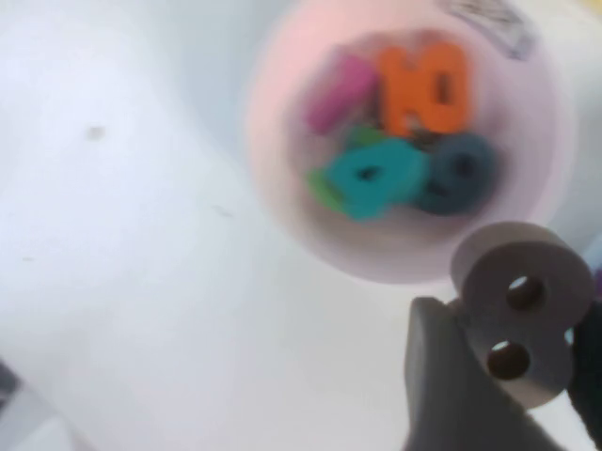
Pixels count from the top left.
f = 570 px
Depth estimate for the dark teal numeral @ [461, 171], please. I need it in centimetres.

23.3cm, roughly.

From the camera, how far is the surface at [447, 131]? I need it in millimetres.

237mm or so.

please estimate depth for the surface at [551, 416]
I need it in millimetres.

I'd estimate 254mm.

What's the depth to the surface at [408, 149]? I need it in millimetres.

225mm.

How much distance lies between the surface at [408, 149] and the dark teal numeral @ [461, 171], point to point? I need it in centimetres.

I'd say 2.5cm.

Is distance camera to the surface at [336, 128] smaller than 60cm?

Yes

